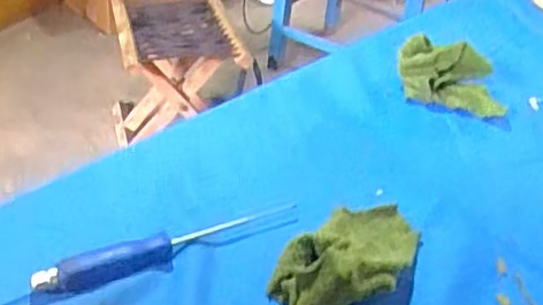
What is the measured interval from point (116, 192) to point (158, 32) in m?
1.106

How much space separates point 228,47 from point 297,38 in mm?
614

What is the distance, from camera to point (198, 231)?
48.9 centimetres

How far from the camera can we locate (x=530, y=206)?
562 millimetres

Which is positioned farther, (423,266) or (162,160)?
(162,160)

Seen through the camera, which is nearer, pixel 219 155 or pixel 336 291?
pixel 336 291

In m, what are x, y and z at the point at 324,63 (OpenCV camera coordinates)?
(0.057, -0.094, 0.735)

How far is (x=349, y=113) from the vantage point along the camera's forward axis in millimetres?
661

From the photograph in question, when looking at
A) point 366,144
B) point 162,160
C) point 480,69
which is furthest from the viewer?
point 480,69

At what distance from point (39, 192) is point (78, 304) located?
0.111 metres

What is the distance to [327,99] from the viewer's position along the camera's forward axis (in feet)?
2.225

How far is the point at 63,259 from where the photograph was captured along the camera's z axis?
0.441 meters

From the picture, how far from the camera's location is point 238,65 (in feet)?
4.732

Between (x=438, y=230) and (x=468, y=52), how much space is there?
0.229 metres

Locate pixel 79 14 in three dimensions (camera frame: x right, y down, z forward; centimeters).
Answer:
(-62.5, -45.1, 225.2)

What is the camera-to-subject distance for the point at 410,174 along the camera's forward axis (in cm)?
58.6

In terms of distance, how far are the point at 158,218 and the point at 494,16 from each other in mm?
556

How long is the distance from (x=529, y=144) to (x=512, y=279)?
191mm

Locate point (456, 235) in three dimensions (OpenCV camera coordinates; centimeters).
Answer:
(14.0, 6.3, 52.5)

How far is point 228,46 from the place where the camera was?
1.510 meters

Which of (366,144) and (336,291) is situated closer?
(336,291)

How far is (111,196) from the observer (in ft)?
1.648

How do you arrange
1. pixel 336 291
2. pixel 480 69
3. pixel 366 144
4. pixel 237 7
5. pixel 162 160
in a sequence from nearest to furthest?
pixel 336 291, pixel 162 160, pixel 366 144, pixel 480 69, pixel 237 7
